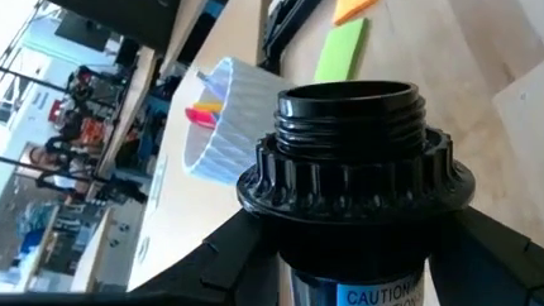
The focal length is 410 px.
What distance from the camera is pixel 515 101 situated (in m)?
0.238

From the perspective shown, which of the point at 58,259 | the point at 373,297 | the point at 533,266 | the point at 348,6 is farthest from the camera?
the point at 58,259

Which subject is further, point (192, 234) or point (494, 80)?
point (192, 234)

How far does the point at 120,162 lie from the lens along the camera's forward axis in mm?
3591

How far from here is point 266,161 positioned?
0.293ft

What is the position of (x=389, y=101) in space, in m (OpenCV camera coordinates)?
(0.023, -0.010, 0.077)

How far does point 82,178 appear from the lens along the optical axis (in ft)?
11.778

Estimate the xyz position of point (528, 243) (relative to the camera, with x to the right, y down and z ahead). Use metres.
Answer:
(0.047, 0.017, 0.070)

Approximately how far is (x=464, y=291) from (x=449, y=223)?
1.4 centimetres

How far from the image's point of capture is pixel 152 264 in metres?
1.013

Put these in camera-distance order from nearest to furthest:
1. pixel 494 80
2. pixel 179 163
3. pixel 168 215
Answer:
pixel 494 80 < pixel 168 215 < pixel 179 163

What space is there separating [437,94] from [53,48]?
188.02 inches

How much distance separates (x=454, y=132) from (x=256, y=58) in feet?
1.970

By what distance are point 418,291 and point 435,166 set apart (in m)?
0.030

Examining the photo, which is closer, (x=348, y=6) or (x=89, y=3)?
(x=348, y=6)

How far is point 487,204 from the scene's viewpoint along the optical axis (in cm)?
23.5

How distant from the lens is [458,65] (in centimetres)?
29.2

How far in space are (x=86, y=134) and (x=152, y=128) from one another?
24.90 inches

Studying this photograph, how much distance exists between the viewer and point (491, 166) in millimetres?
240

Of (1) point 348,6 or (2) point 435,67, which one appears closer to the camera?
(2) point 435,67

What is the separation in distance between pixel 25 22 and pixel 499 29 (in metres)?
5.033

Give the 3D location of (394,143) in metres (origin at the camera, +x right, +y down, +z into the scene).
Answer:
(0.024, -0.002, 0.078)

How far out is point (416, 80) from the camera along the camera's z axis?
1.079 feet
